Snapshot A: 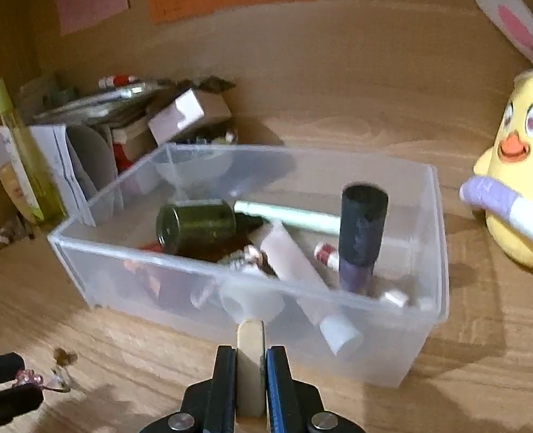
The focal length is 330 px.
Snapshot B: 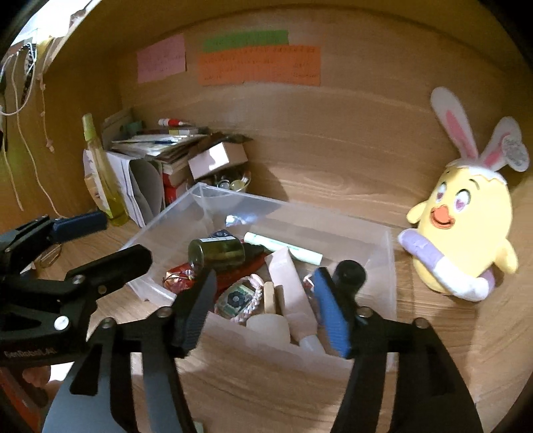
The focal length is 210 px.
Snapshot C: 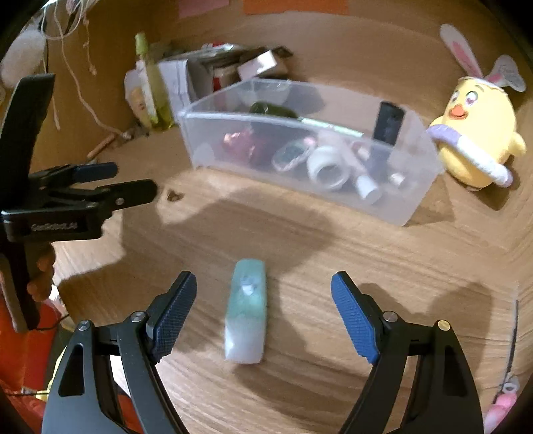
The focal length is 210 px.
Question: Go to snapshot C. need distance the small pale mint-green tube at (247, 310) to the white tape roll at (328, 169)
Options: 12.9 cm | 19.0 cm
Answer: 12.9 cm

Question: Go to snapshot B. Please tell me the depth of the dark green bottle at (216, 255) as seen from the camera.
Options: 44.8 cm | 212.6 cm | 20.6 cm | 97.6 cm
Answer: 20.6 cm

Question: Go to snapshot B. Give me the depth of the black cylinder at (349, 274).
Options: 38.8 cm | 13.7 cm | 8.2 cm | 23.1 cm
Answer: 13.7 cm

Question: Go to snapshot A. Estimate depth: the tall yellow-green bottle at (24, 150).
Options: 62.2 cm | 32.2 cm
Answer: 32.2 cm

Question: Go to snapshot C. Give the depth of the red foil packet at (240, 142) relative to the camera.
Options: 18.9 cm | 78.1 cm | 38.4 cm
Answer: 18.9 cm

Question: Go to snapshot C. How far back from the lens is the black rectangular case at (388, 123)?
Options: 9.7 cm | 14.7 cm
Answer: 14.7 cm

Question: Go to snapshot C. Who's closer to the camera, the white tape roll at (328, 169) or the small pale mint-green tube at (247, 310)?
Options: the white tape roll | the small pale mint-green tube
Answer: the small pale mint-green tube

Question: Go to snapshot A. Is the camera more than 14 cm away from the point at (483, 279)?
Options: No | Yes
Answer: Yes

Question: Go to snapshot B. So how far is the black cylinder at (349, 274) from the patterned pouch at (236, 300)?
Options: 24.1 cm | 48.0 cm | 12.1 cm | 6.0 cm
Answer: 12.1 cm

